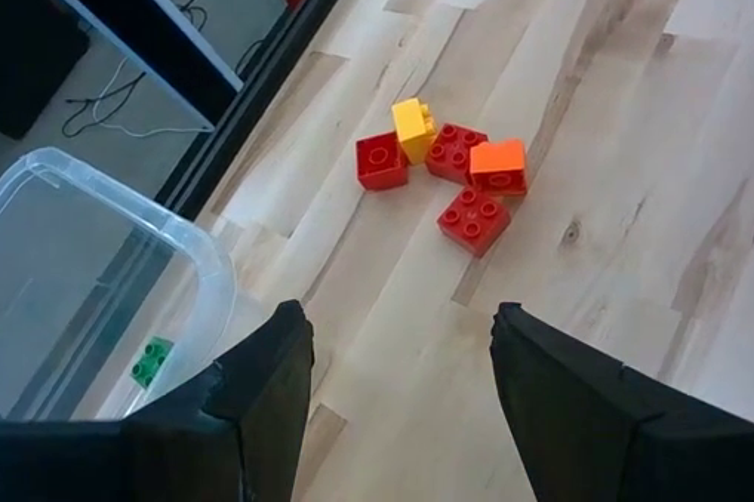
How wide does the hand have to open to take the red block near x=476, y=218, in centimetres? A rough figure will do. 3 cm.
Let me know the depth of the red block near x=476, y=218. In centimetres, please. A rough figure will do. 29 cm.
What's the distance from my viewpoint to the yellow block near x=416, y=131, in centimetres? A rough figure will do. 32 cm.
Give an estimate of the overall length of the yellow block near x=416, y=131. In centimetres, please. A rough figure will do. 4 cm.
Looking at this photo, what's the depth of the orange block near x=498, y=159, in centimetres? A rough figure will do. 29 cm.
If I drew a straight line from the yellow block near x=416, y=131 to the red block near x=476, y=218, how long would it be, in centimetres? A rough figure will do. 7 cm.
